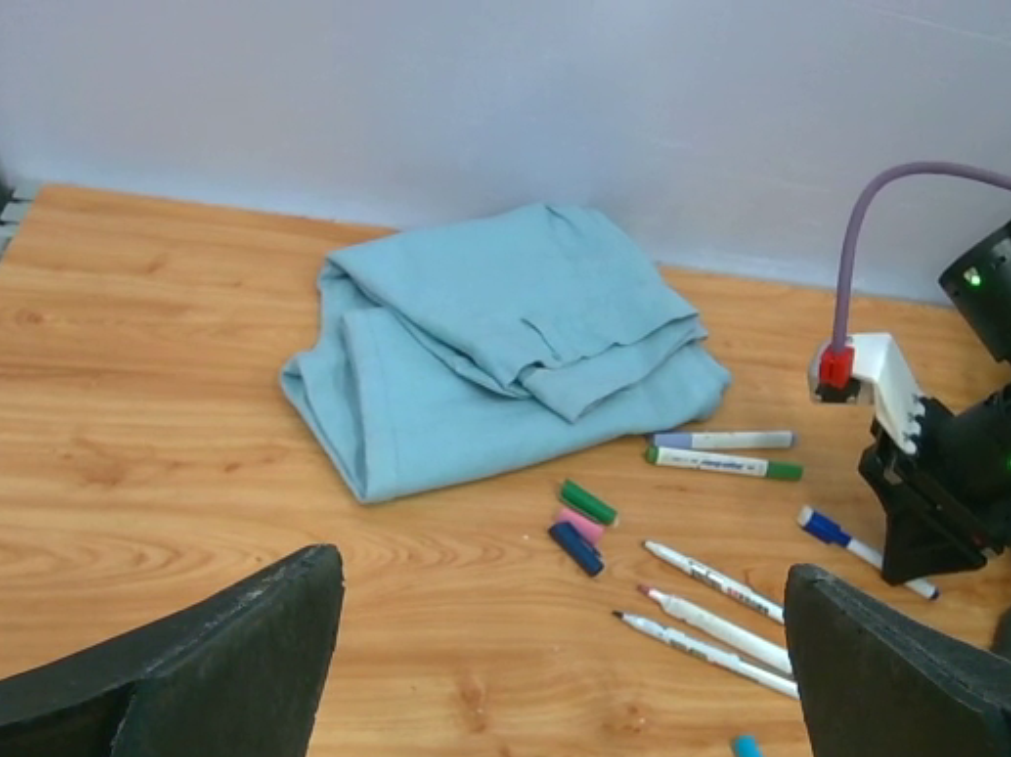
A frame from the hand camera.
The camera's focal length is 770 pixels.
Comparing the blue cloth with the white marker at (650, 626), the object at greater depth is the blue cloth.
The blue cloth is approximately thirty centimetres in width.
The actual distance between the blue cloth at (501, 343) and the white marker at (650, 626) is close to twenty-two centimetres.
